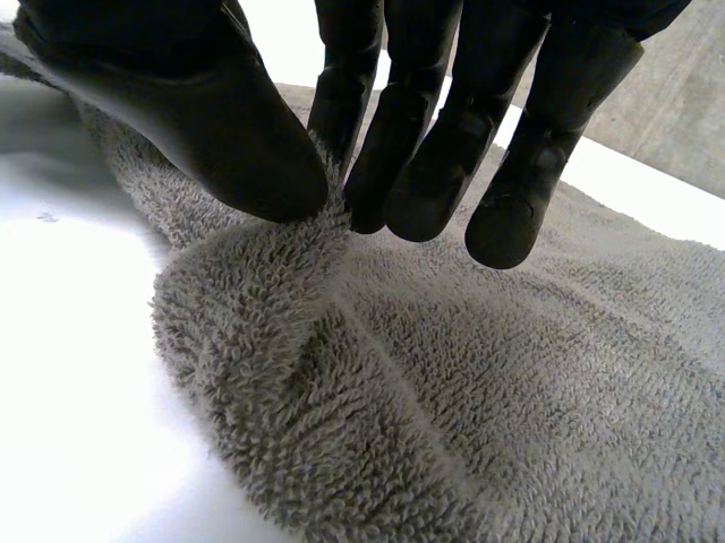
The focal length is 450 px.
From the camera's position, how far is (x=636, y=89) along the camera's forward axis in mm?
632

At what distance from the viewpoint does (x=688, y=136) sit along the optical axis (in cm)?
59.9

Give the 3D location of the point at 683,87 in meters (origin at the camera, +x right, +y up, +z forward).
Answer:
(0.436, 0.242, 0.593)

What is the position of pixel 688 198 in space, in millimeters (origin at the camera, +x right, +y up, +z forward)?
(406, 85, 544)

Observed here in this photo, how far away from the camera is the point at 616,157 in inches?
24.81

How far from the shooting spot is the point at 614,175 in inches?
21.27

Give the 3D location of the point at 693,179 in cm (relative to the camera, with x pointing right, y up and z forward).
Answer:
(45.8, 12.1, 60.3)

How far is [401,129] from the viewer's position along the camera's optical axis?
0.13 metres

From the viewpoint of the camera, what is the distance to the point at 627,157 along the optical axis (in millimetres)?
649

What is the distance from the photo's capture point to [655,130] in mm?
624

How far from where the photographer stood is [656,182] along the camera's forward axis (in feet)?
1.86

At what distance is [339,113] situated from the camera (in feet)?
0.46
